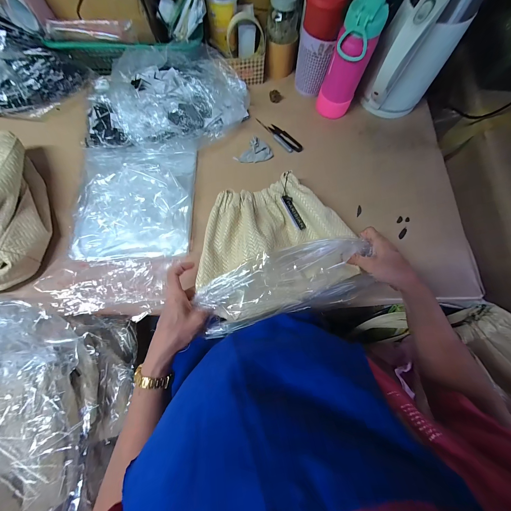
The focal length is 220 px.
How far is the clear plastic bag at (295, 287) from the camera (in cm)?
36.3
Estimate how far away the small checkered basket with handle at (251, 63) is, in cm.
50.6
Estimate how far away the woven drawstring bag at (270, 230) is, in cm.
38.9
